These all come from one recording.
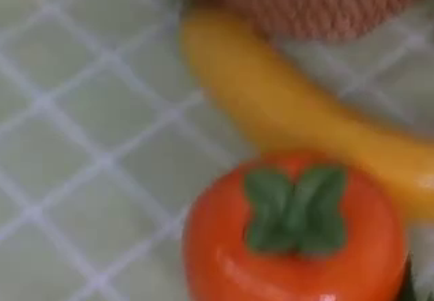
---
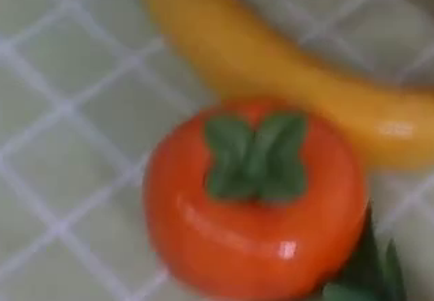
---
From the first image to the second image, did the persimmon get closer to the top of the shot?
Yes
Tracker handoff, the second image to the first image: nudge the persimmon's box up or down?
Down
